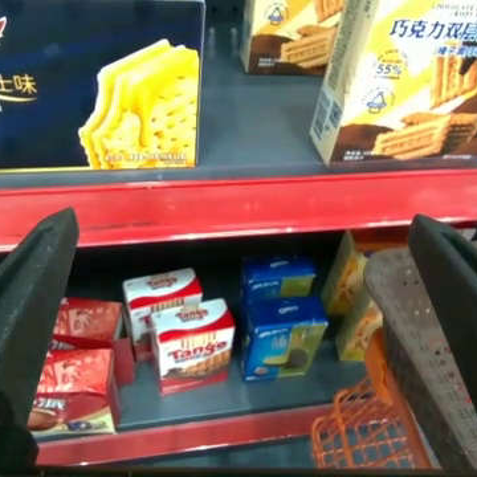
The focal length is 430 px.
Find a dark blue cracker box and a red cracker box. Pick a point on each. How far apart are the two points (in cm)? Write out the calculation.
Dark blue cracker box: pixel (53, 81), depth ≈ 24.5 cm
Red cracker box: pixel (195, 326), depth ≈ 56.1 cm
Gap in the image plane ≈ 21.4 cm
Depth gap = 56.1 - 24.5 = 31.6 cm
Total distance = sqrt(gap in the image plane^2 + depth gap^2) = sqrt(21.4^2 + 31.6^2) = 38.2 cm
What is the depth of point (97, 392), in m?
0.55
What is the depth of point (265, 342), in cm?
58.6
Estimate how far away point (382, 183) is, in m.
0.31
